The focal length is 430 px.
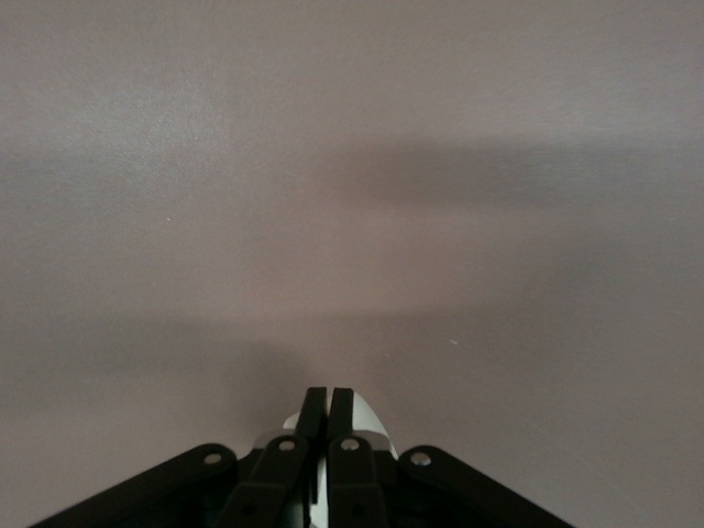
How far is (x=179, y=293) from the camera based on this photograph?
230mm

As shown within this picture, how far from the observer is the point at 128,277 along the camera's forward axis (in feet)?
0.742

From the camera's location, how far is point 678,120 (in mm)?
219

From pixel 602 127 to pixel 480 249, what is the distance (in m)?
0.087

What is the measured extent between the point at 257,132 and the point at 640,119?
0.196 m

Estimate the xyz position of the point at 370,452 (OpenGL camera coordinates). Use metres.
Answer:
(0.004, -0.050, -0.115)

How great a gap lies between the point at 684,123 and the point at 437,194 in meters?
0.133

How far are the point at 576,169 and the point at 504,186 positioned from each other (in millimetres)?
39

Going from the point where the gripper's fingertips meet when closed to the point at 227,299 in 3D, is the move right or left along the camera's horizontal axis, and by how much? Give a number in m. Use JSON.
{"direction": "left", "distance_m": 0.060}

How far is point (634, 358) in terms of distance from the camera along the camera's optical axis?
0.254 meters

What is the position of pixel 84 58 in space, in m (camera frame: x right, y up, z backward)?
(-0.127, 0.099, -0.198)

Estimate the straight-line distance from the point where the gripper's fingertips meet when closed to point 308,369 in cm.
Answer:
8.2

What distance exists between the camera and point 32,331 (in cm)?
23.1

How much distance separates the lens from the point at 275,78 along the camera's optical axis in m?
0.205

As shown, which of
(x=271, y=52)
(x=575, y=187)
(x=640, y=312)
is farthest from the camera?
(x=640, y=312)

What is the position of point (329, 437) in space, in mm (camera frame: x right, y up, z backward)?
(-8, -50, -127)

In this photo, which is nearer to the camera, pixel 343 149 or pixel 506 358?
pixel 343 149

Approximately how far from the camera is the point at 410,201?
22.3 cm

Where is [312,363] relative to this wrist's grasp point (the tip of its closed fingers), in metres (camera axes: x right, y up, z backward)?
(-0.014, 0.008, -0.080)

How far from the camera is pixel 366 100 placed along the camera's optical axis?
0.209m

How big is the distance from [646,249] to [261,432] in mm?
245

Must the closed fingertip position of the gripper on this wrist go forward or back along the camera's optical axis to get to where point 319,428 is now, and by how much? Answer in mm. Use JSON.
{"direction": "back", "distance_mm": 30}

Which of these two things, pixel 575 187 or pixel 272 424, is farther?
pixel 272 424

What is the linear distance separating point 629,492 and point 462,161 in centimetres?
24.6

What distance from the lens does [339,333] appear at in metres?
0.240

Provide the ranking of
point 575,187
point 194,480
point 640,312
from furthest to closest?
point 640,312 → point 575,187 → point 194,480
